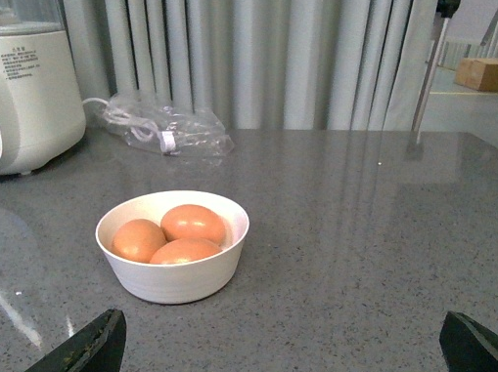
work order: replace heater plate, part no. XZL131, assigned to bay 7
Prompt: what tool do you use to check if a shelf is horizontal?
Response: a spirit level

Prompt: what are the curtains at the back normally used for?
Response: blocking light and giving privacy

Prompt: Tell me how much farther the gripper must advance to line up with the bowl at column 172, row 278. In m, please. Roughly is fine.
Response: 0.14

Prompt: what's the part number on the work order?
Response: XZL131

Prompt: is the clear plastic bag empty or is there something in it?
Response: it has a white cord in it.

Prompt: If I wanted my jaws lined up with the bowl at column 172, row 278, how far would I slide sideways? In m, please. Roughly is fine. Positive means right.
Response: -0.06

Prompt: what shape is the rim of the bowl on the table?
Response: the rim is round.

